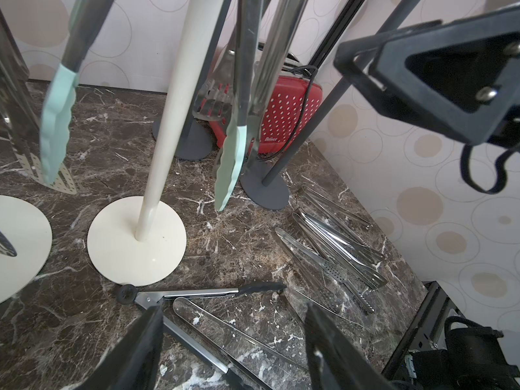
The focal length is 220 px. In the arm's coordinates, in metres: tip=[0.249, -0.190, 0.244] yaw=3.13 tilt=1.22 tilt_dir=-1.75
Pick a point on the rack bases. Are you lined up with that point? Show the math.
Rack bases: at (139, 243)
Where the gripper would land, going straight down: (148, 367)
Error right in the image ~ -0.048 m
Error up in the image ~ 0.140 m
Image right, in the arm's axes = (cos(yaw), sin(yaw)) = (cos(3.13), sin(3.13)) = (-1.000, 0.012)
Image up, in the arm's axes = (-sin(yaw), cos(yaw)) = (-0.012, -1.000)
Move = error right * image right + error up * image up = -0.048 * (-1.000, 0.012) + 0.140 * (-0.012, -1.000) = (0.046, -0.141) m
Goal = tip + move = (0.249, -0.190) + (0.046, -0.141) = (0.295, -0.331) m
Length of the move = sqrt(0.046**2 + (-0.141)**2) = 0.148 m
Lined up (within 0.02 m)? 0.148 >= 0.02, so no
